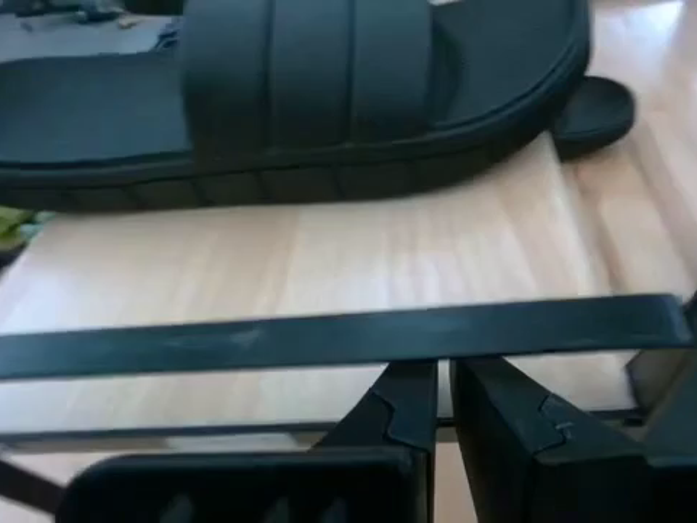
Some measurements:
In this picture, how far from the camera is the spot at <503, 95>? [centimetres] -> 14.9
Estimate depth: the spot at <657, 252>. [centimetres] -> 29.5
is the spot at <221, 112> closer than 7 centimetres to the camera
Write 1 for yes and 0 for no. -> 0
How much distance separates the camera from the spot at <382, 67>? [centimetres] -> 14.3
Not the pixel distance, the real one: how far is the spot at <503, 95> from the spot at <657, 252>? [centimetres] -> 21.9
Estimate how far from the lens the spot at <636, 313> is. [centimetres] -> 8.0
